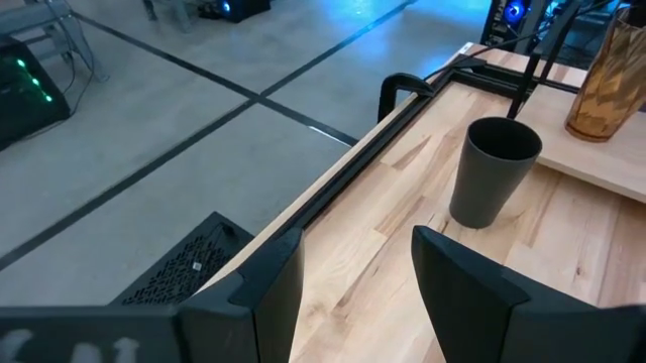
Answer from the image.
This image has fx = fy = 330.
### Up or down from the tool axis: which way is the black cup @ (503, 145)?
You'd move down.

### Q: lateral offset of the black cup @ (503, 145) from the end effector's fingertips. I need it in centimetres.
Maybe 20.6 cm right.

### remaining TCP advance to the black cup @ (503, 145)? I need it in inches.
Roughly 11.7 in.

